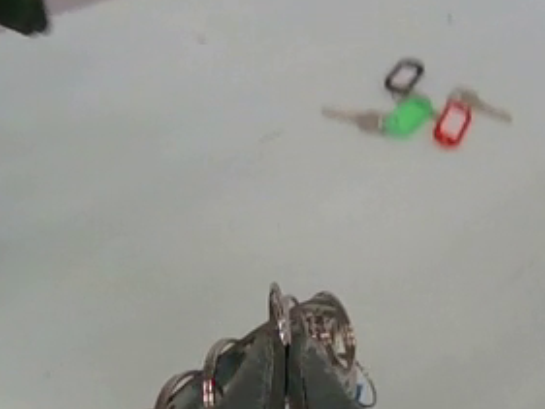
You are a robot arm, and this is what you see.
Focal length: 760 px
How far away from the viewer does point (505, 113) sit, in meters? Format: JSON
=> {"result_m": 0.590}
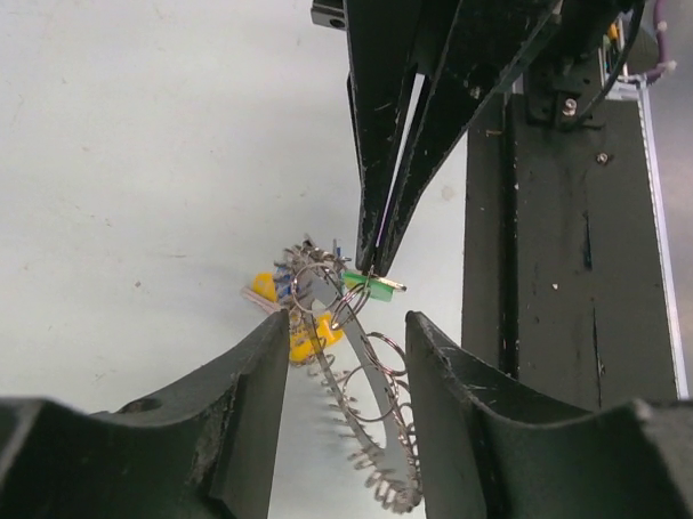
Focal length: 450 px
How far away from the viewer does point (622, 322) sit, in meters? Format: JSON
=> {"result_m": 0.340}
